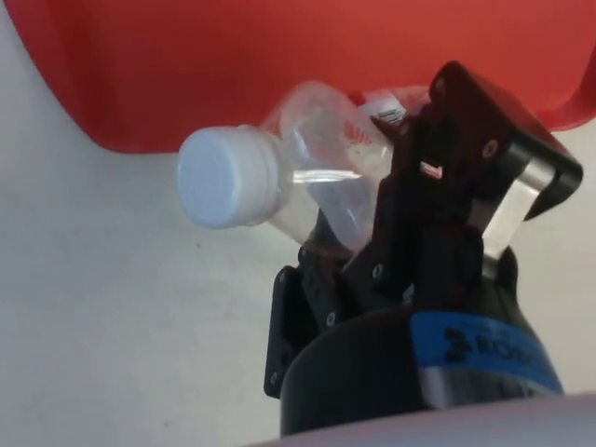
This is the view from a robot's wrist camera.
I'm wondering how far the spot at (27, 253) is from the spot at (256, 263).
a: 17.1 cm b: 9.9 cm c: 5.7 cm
a
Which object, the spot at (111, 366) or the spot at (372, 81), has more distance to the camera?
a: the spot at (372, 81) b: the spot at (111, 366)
b
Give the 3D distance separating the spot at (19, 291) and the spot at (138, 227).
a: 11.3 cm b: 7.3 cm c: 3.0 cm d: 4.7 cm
a
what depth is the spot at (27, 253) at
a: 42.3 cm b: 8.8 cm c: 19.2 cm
a
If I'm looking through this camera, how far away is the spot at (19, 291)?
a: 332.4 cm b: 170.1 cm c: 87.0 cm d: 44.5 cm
d
